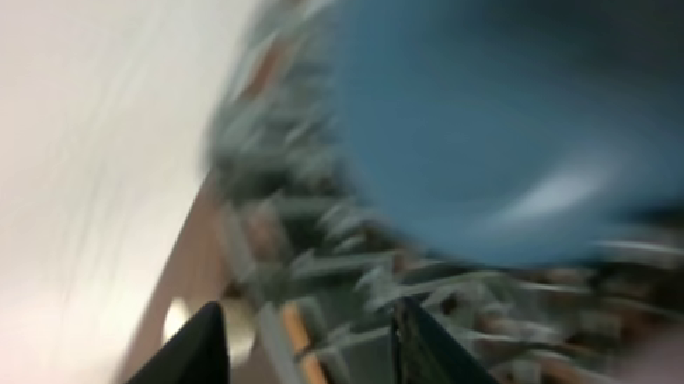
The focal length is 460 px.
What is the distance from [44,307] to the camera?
0.710 meters

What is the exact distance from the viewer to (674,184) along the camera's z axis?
0.610 ft

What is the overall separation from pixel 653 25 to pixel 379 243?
228 mm

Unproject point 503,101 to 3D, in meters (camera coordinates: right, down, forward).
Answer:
(0.067, -0.038, 0.194)

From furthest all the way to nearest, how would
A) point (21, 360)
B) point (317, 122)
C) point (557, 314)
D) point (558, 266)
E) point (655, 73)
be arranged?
point (21, 360), point (317, 122), point (557, 314), point (558, 266), point (655, 73)

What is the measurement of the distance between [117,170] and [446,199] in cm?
46.7

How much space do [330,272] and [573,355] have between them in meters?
0.171

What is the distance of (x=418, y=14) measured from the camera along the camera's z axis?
0.207 metres

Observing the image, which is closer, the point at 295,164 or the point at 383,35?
the point at 383,35

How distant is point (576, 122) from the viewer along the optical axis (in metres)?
0.185

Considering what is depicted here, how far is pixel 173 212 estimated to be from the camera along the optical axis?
66.1cm

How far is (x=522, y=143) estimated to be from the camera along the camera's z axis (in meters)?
0.196

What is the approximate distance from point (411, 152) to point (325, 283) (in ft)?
0.548

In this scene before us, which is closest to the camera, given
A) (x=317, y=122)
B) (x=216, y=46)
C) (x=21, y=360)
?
(x=317, y=122)

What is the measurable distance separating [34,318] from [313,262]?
24.70 inches

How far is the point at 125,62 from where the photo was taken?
44.2cm

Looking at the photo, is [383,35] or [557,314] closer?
[383,35]

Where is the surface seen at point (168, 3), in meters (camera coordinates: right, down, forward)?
(-0.167, -0.182, 0.416)

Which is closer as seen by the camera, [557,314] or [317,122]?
[557,314]

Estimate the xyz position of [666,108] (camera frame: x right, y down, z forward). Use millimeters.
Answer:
(118, -31, 175)

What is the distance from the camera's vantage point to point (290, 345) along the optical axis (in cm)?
31.8

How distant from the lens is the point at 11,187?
497 millimetres

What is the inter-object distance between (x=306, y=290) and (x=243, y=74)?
180 mm
